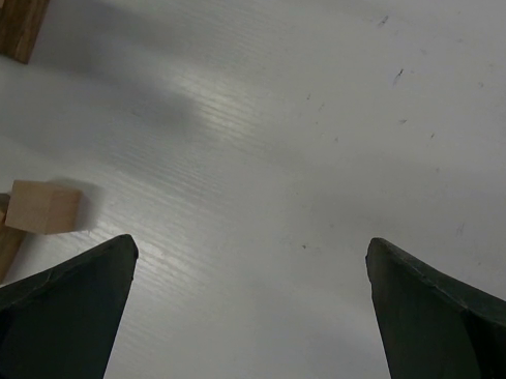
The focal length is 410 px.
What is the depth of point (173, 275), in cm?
27.0
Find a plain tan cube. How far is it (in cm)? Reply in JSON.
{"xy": [42, 207], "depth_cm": 25.2}
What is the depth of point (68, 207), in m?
0.268
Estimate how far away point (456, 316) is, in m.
0.079
